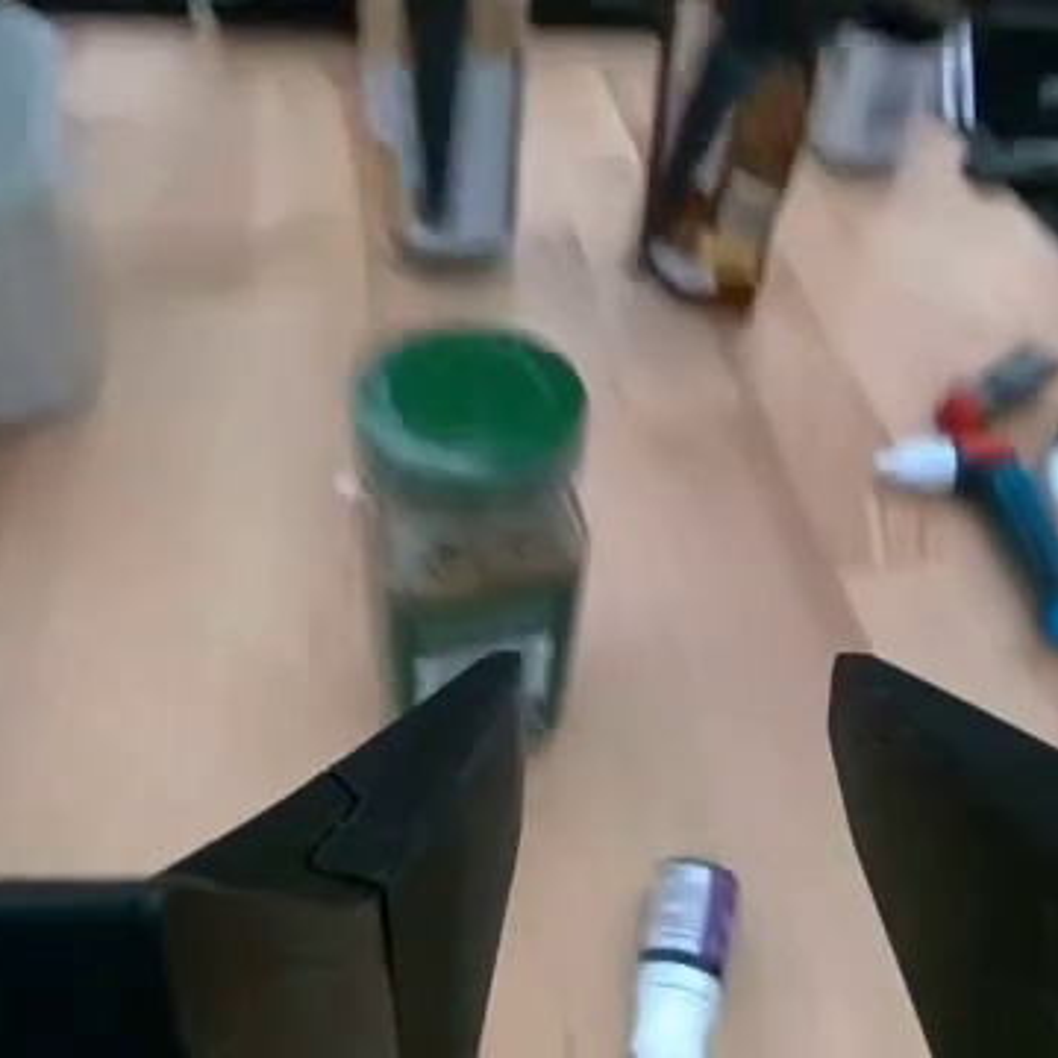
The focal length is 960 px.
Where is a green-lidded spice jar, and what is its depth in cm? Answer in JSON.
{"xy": [468, 395], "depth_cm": 18.0}
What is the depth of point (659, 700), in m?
0.264
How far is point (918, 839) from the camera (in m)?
0.084
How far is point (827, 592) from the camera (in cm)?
29.7
